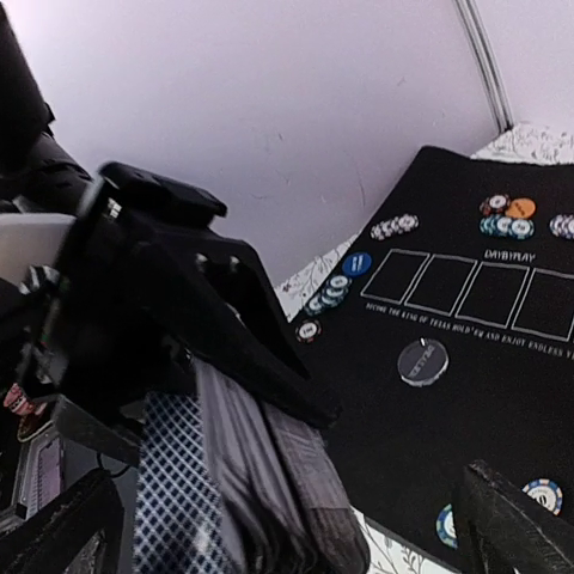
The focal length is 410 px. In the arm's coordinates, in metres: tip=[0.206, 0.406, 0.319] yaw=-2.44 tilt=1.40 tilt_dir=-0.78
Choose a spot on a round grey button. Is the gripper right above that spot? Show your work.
Round grey button: at (425, 359)
Spot straight below the gripper: (286, 493)
Gap right in the image ≈ 0.030 m
Gap up in the image ≈ 0.263 m
Image right, in the arm's axes = (cos(yaw), sin(yaw)) = (cos(-2.44), sin(-2.44)) = (-0.764, -0.645)
Image up, in the arm's axes = (-sin(yaw), cos(yaw)) = (0.645, -0.764)
Move = gap right * image right + gap up * image up = 0.030 * (-0.764, -0.645) + 0.263 * (0.645, -0.764) = (0.147, -0.220) m
Goal = tip + move = (0.206, 0.406) + (0.147, -0.220) = (0.353, 0.186) m
Distance to move = sqrt(0.147^2 + (-0.220)^2) = 0.265 m
Lined up (within 0.02 m)? 0.265 >= 0.02, so no
